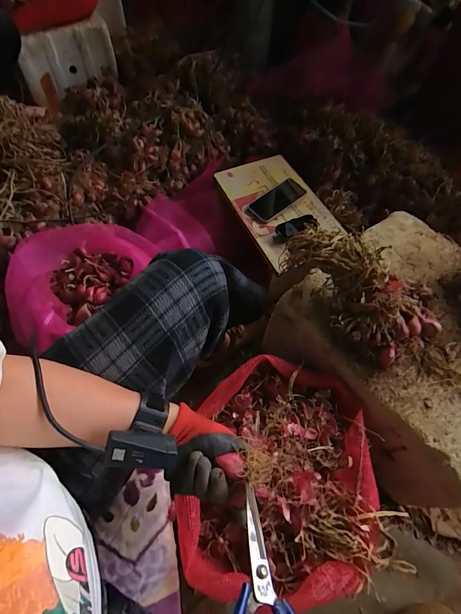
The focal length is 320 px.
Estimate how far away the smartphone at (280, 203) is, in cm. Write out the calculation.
Edges: (253, 216), (298, 184)
Real size across the view ~ 15.3 cm
Size in the image = sqrt((298 - 253)**2 + (216 - 184)**2) = 55 px
Distance = focal length * real size / size in the image = 320 * 15.3 / 55 = 89.0 cm
